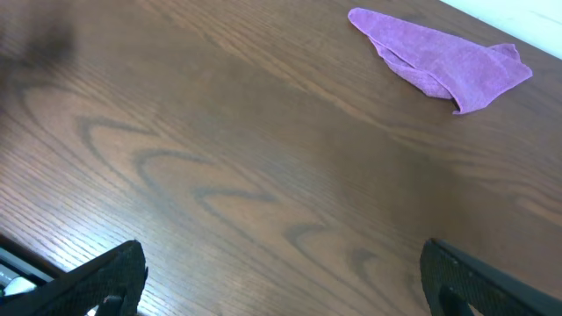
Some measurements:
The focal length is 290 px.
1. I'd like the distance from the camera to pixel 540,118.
0.509 m
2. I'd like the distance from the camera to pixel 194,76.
0.449 m
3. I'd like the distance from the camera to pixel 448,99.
0.497 m
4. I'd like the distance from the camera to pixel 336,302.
0.369 m
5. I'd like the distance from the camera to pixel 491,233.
0.427 m
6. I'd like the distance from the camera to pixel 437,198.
0.434 m
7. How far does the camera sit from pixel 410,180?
0.438 m
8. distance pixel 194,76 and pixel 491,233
0.515 m
